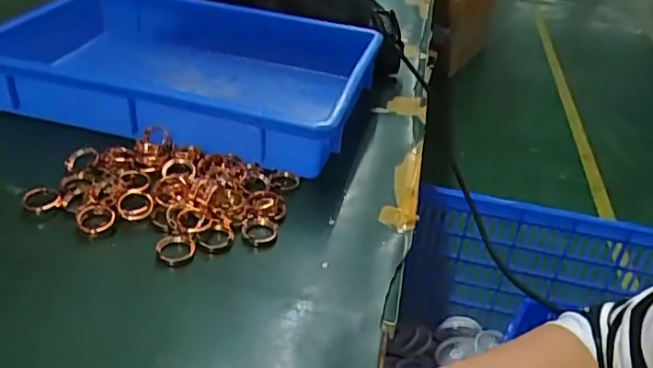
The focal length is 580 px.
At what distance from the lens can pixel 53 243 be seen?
1.367 feet

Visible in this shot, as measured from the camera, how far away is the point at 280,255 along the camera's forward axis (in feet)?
1.406

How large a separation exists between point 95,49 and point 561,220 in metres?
0.845

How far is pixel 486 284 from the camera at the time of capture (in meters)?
1.196

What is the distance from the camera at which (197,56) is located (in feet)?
2.205

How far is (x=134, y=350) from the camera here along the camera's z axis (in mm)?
358

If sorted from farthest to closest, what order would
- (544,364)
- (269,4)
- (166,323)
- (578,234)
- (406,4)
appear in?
1. (578,234)
2. (406,4)
3. (269,4)
4. (166,323)
5. (544,364)

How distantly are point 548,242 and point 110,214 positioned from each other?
0.898 meters

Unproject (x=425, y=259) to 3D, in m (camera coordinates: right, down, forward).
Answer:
(0.199, 0.153, 1.170)

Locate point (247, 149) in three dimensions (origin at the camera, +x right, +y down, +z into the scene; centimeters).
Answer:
(-6.8, -3.0, 50.1)

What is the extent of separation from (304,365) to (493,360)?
0.115 meters

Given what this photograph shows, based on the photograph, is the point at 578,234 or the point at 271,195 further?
the point at 578,234

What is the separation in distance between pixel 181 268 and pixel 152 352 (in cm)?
7.0

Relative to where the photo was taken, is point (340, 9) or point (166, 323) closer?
point (166, 323)

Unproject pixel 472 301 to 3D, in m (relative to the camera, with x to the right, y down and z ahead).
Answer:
(0.307, 0.247, 1.222)

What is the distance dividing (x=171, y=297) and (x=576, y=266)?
952mm

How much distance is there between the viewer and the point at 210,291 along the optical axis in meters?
0.396

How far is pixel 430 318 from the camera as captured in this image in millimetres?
1247

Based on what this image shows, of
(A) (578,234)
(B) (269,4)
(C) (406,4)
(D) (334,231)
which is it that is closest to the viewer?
(D) (334,231)

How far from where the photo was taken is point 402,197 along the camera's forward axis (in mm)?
503

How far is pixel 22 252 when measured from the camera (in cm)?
40.5

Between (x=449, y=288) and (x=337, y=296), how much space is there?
0.856 m

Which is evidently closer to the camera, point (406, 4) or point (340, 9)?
point (340, 9)
